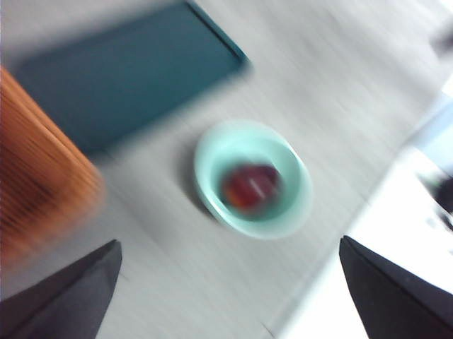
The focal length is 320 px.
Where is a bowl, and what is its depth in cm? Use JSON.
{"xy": [289, 211], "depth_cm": 34.6}
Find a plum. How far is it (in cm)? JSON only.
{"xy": [249, 188], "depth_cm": 33.0}
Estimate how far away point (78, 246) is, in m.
0.30
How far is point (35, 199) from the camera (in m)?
0.30
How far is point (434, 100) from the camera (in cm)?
59.0
